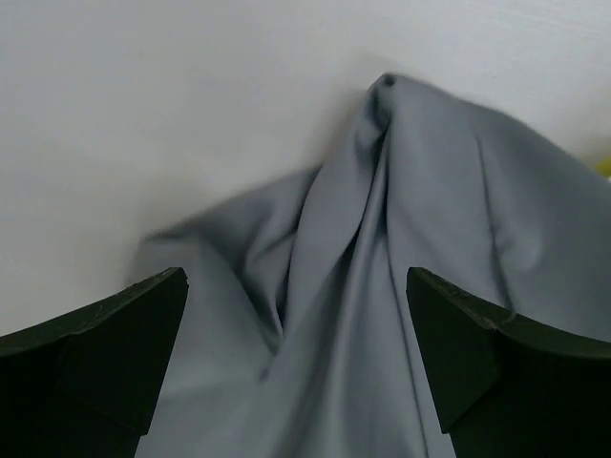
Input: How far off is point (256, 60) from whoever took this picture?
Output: I'd estimate 29.5cm.
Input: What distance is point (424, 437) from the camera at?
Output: About 30.8cm from the camera.
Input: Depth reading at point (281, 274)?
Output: It's about 27.5cm away.
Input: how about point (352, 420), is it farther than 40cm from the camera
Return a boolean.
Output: False
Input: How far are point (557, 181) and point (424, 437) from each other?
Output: Straight line: 22.7cm.
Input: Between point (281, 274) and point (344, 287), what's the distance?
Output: That's roughly 4.8cm.
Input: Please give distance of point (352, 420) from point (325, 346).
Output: Estimated: 6.1cm.
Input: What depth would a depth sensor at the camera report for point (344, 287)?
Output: Approximately 28.0cm.
